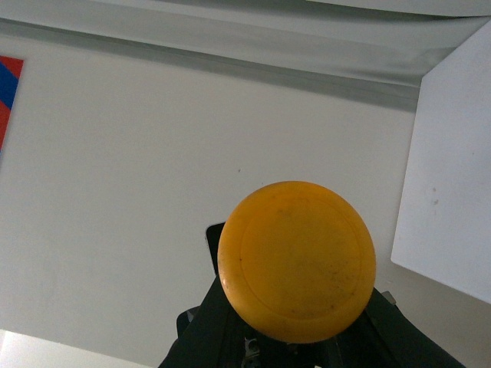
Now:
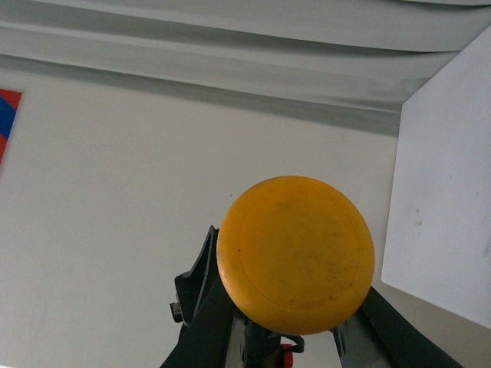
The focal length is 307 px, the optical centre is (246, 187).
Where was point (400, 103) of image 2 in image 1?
[420, 76]
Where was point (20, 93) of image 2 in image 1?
[22, 61]
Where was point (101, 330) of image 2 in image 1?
[109, 302]
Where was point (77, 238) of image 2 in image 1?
[84, 211]
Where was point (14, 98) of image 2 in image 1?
[16, 66]
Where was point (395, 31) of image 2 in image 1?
out of view
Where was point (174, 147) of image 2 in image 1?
[181, 120]
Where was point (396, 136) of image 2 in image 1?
[413, 112]
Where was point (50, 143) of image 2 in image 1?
[54, 114]
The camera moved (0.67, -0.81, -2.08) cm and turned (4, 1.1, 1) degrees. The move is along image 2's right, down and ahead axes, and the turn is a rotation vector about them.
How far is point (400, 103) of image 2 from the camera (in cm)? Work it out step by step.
Match in image 1: (420, 76)
Lens distortion: small
Without the rotation = (420, 76) rotated by (-4, -1.1, -1) degrees = (407, 98)
Disparity in x = 407 - 400 = 7 px, too small to triangulate
Depth by eye ~ 78.3 cm
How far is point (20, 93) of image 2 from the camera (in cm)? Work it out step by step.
Match in image 1: (22, 61)
Lens distortion: small
Without the rotation = (22, 61) rotated by (-4, -1.1, -1) degrees = (17, 88)
Disparity in y = 88 - 93 = -5 px, too small to triangulate
Depth by eye ~ 85.0 cm
